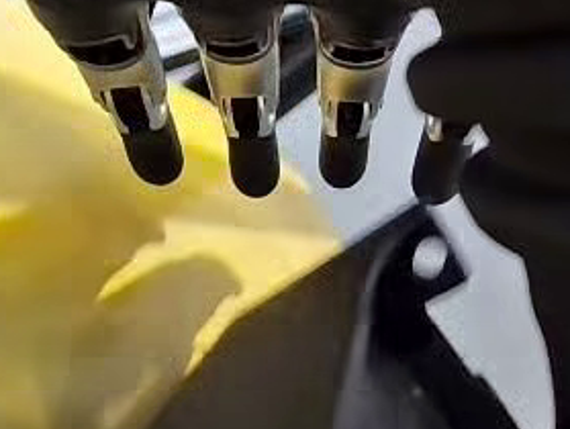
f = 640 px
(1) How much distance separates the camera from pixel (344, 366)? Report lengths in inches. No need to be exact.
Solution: Maybe 4 in.
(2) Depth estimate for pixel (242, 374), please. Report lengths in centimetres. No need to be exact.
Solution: About 11 cm from the camera.
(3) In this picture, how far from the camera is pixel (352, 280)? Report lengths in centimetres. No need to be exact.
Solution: Its depth is about 13 cm.
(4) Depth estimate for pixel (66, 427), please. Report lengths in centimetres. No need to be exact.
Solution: Looks like 11 cm.
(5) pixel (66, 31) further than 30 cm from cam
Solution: no
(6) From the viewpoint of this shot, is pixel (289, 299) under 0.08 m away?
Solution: no
